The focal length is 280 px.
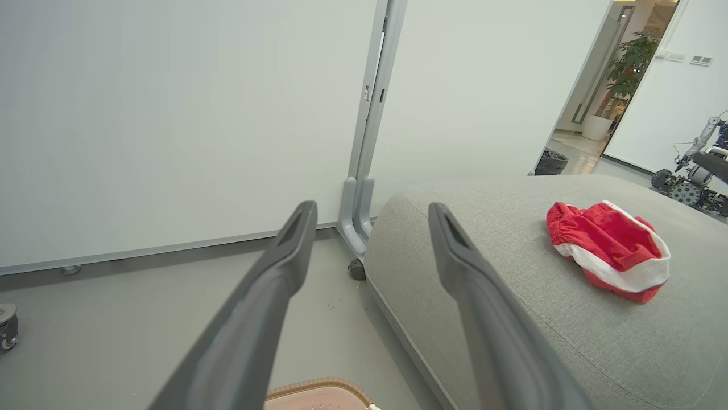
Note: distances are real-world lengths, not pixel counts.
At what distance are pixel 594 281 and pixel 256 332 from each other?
46.4 cm

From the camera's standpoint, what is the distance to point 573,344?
0.322 metres

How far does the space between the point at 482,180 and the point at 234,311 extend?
70.5 centimetres

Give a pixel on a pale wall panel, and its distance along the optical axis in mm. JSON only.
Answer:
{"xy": [170, 114], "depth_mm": 550}

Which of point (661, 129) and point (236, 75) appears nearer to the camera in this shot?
point (236, 75)

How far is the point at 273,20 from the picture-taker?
1.839ft

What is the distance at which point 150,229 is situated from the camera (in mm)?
635

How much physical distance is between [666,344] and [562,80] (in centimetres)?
115.3

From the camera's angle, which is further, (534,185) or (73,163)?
(534,185)

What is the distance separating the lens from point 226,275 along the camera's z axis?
2.389 ft

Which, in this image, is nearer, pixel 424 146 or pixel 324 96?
pixel 324 96

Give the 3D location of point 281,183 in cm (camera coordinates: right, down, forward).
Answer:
(-22.2, -3.6, 74.6)

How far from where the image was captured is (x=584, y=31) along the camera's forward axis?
41.75 inches

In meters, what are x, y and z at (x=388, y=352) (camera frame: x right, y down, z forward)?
(0.053, 0.353, 0.628)

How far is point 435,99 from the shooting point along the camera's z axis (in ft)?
2.837

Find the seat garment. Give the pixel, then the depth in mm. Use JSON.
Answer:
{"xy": [608, 245], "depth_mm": 376}

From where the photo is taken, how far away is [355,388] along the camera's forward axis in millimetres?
399

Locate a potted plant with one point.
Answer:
(629, 62)

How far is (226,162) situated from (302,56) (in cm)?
29.9

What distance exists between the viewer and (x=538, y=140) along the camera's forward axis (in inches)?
50.12
